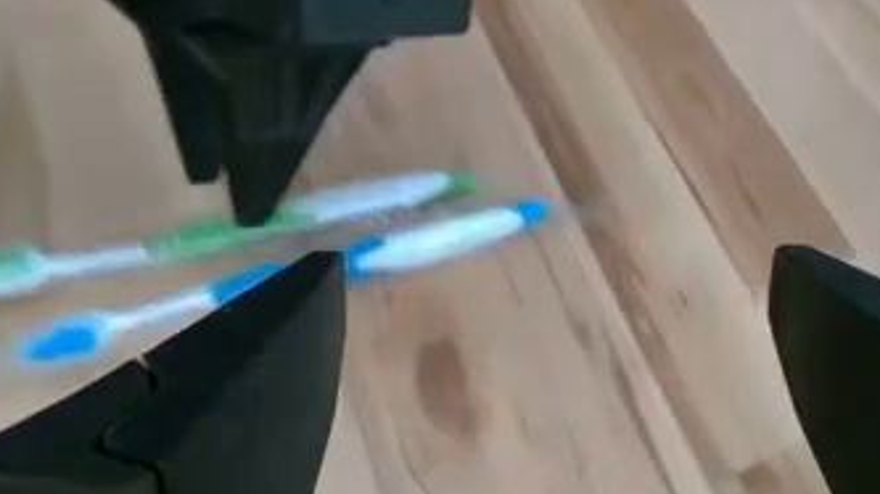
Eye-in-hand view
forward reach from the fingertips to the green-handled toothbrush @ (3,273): 17.8 centimetres
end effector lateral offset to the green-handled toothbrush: left: 19.0 centimetres
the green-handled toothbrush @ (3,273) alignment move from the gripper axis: left: 19.0 centimetres / down: 10.1 centimetres
